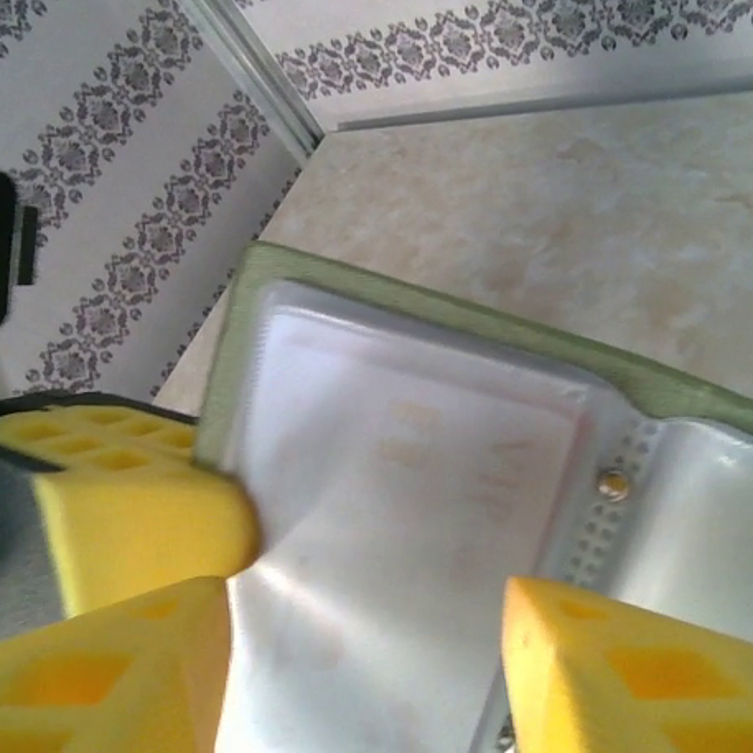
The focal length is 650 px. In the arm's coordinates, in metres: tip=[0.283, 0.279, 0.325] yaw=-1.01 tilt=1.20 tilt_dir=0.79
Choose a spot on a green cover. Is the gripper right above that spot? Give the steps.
Green cover: at (663, 391)
Where the gripper would land: (470, 668)
Error right in the image ≈ 0.046 m
Error up in the image ≈ 0.032 m
Image right, in the arm's axes = (cos(yaw), sin(yaw)) = (cos(-1.01), sin(-1.01)) = (0.532, -0.847)
Image up, in the arm's axes = (-sin(yaw), cos(yaw)) = (0.847, 0.532)
Move = error right * image right + error up * image up = 0.046 * (0.532, -0.847) + 0.032 * (0.847, 0.532) = (0.052, -0.022) m
New position = tip + move = (0.283, 0.279) + (0.052, -0.022) = (0.335, 0.257) m
Distance to move = sqrt(0.052^2 + (-0.022)^2) = 0.056 m
Lined up (within 0.02 m)? 0.056 >= 0.02, so no
